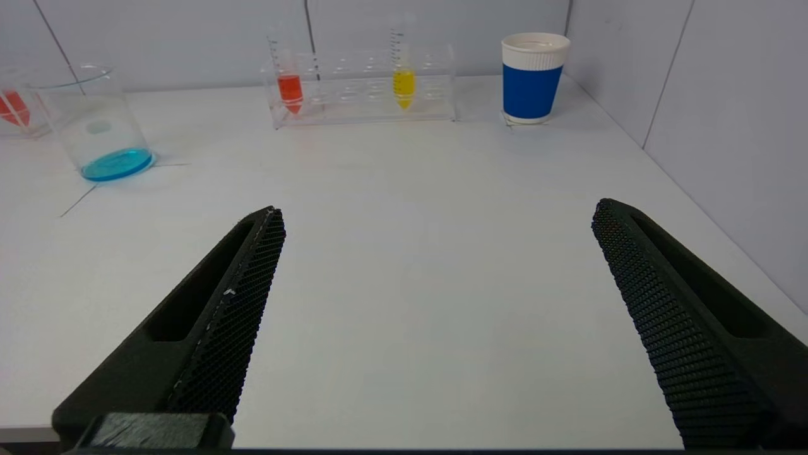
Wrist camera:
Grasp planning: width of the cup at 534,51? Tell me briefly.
My estimate is 6.3 cm.
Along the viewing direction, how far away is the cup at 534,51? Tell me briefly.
It's roughly 44.3 cm from the lens.
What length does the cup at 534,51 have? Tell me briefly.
I'd put the cup at 534,51 at 10.7 cm.
